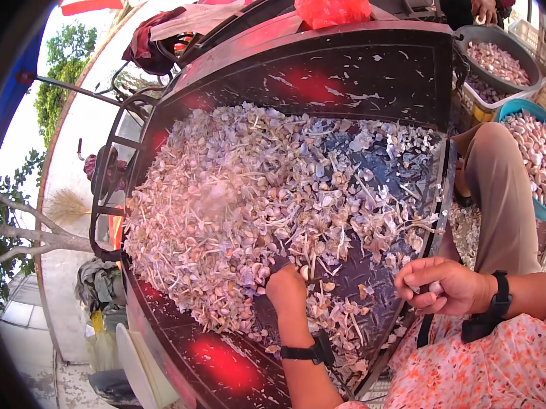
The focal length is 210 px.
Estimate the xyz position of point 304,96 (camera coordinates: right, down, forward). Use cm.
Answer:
(5.9, -22.0, 38.3)

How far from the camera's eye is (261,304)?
0.486 meters

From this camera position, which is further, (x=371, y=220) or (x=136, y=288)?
(x=136, y=288)

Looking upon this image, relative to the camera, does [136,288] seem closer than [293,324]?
No

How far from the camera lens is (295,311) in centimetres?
33.1

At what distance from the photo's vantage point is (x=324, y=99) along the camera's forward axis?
368mm

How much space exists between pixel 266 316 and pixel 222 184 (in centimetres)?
34.2

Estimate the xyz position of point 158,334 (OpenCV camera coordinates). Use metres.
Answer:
(-0.288, 0.302, 0.376)

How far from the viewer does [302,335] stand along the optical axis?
30.6 cm

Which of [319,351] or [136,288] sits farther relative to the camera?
[136,288]

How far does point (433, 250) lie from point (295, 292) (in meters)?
0.268

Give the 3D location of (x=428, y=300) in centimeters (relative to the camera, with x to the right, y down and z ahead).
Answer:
(17.7, 11.1, 17.4)

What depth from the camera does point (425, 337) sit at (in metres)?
0.233

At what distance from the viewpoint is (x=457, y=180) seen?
1.608ft

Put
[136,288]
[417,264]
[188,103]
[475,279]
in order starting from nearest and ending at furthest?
[475,279] < [417,264] < [136,288] < [188,103]

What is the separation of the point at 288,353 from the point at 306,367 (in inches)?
1.59

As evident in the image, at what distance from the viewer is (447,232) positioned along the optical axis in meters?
0.344

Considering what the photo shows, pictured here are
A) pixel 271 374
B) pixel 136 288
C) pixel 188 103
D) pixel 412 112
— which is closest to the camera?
pixel 412 112

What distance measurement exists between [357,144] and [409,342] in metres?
0.413

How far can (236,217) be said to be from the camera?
19.56 inches

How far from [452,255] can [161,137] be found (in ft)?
3.366

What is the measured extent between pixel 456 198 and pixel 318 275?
0.598 metres

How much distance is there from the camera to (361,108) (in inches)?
13.97
